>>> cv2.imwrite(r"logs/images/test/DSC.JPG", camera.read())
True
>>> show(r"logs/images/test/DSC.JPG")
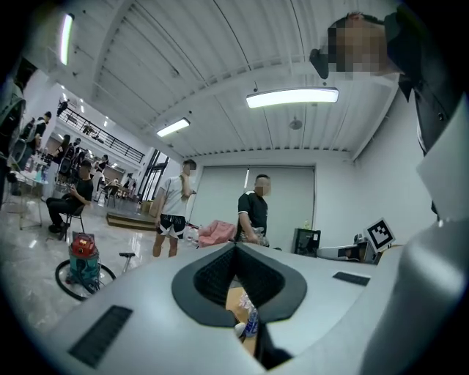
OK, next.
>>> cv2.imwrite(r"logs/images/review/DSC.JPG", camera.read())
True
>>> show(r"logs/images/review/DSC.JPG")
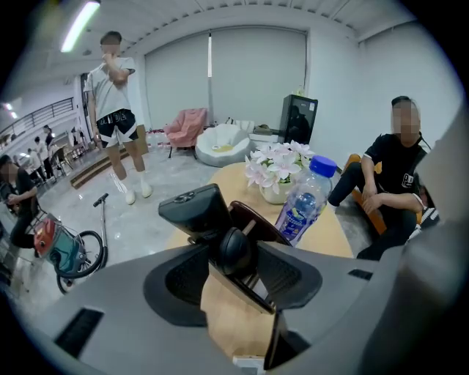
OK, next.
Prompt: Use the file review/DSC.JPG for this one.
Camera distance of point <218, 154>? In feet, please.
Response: roughly 5.0 ft

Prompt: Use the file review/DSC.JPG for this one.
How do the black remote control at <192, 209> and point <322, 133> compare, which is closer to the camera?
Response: the black remote control at <192, 209>

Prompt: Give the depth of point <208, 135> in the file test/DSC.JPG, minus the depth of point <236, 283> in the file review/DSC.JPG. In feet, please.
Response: 8.4 ft

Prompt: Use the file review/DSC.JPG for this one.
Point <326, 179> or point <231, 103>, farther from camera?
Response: point <231, 103>

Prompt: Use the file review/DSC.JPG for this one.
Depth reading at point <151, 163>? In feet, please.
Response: roughly 5.7 ft

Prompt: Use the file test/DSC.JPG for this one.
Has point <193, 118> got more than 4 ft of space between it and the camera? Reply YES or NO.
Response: YES

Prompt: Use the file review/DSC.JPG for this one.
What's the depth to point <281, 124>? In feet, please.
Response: roughly 5.1 ft

